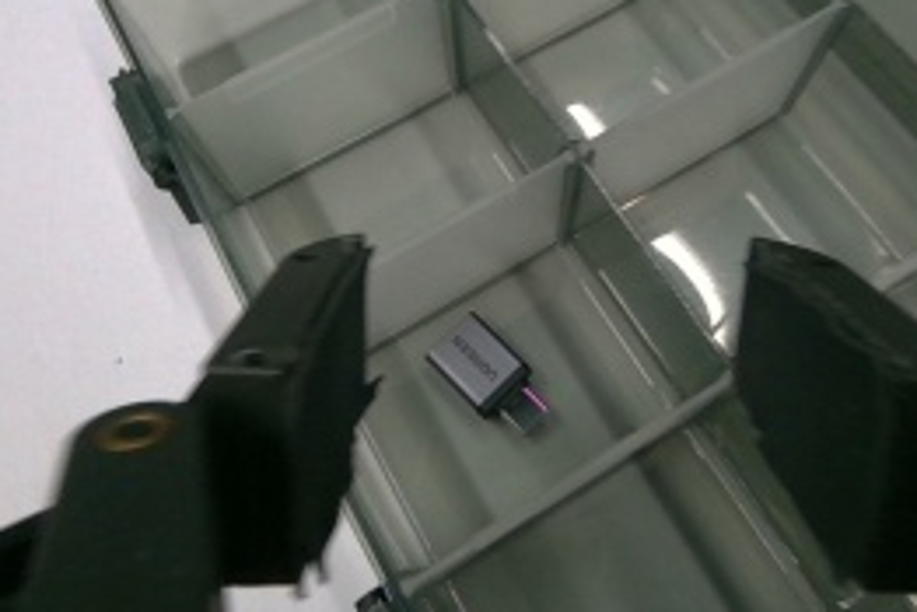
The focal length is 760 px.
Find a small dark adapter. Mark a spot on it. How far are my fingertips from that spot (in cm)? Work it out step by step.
Where the fingertips would meet: pixel (538, 278), depth ≈ 11.2 cm
Small dark adapter: pixel (470, 358), depth ≈ 16.0 cm
Ahead = object depth - fingertip depth = 16.0 - 11.2 = 4.8 cm
Right of the fingertips ≈ -1.0 cm
Down from the fingertips ≈ 2.0 cm
Straight-line distance = √(ahead² + right² + down²) = √(4.8² + (-1.0)² + 2.0²) = 5.3 cm
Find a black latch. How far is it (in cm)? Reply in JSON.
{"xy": [138, 103], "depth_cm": 15.6}
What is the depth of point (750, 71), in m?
0.151
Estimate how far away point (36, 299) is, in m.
0.179
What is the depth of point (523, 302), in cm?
17.2
